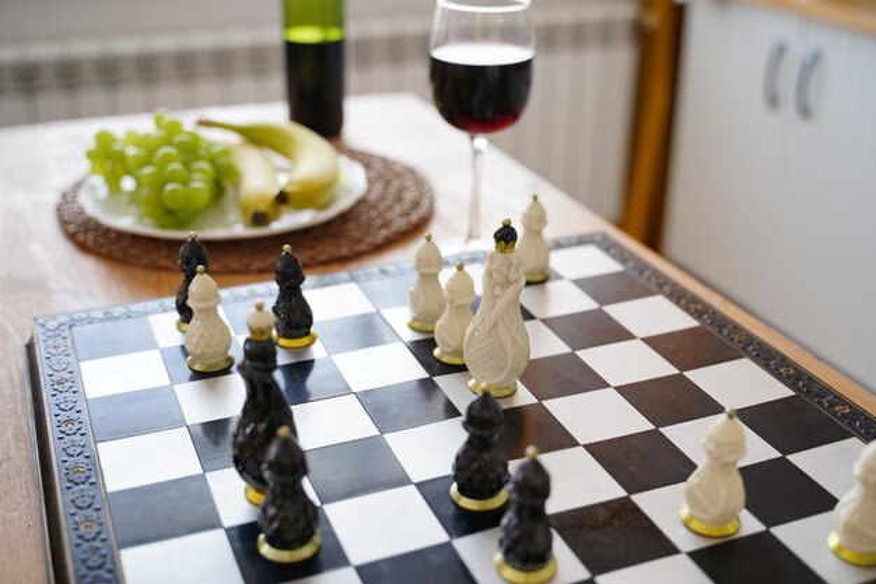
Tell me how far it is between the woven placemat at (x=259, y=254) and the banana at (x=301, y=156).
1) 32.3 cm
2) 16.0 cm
2) 16.0 cm
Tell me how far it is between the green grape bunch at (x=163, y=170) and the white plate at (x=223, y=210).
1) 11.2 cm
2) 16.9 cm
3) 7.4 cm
3) 7.4 cm
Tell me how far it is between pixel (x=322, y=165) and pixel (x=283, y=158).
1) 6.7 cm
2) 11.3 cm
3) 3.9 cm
2) 11.3 cm
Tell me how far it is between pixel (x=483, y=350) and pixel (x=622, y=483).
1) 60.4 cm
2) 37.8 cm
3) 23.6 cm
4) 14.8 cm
4) 14.8 cm
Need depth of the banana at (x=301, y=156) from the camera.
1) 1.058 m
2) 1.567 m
2) 1.567 m
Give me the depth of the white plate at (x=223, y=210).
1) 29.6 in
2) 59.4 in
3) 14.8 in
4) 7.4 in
2) 59.4 in
